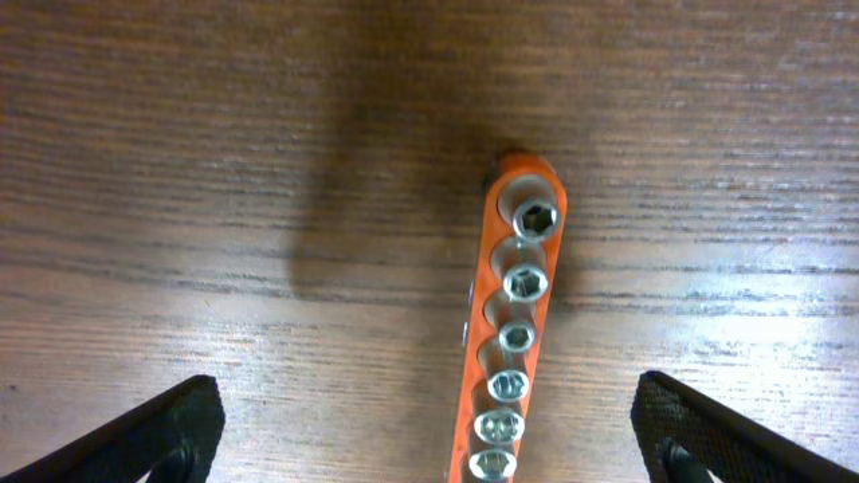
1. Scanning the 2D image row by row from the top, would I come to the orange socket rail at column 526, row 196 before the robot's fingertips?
Yes.
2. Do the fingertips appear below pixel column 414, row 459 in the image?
No.
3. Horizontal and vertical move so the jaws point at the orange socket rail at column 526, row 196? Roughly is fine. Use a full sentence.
The planar move that aligns the end effector with the orange socket rail at column 526, row 196 is 2 cm right and 4 cm up.
